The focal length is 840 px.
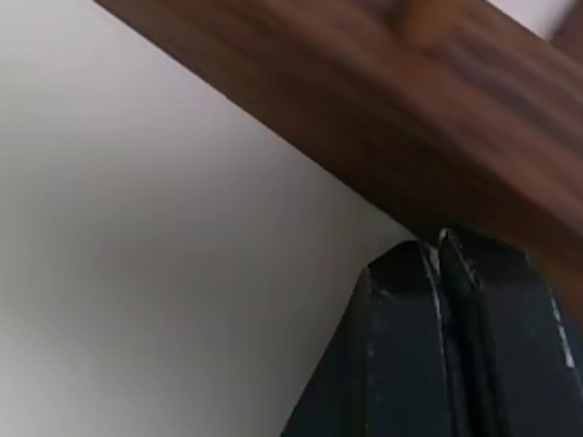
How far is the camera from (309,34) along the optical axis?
0.311 feet

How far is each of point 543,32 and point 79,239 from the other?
82mm

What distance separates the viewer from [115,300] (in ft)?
0.311

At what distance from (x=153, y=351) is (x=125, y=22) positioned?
46 mm

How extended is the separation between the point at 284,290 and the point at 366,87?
0.083 ft

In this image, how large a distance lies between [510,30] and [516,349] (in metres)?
0.045

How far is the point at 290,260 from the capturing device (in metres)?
0.100

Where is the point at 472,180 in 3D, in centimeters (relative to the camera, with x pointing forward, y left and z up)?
(9.3, -2.0, 0.4)

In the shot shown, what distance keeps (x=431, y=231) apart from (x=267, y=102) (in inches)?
1.04

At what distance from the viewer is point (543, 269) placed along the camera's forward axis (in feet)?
0.310

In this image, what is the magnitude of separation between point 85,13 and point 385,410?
0.241 ft

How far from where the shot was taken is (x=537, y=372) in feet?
0.216

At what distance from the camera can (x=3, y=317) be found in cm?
9.3

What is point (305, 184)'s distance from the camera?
0.106 meters

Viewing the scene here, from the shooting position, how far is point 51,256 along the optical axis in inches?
3.79

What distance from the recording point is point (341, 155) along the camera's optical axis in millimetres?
104

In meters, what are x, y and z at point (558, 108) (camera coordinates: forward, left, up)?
(0.094, -0.031, 0.012)

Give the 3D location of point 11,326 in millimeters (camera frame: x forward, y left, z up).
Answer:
(92, 30, -12)
